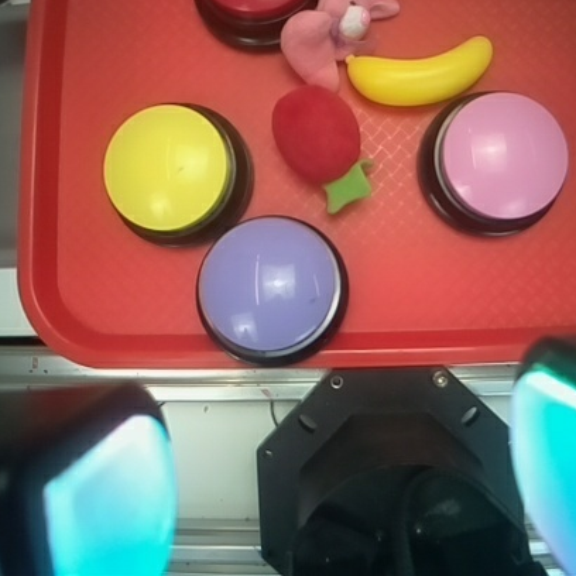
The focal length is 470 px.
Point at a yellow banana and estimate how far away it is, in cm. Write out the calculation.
Location: (435, 78)
Opposite edges: (355, 86), (489, 63)
Size in the image = √((489 - 355)² + (86 - 63)²) = 136 px
Actual size ≈ 7.8 cm
Depth = focal length × actual size / size in the image = 470 × 7.8 / 136 = 27.0 cm
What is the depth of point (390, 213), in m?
0.273
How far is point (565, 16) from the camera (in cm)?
28.2
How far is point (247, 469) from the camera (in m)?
0.261
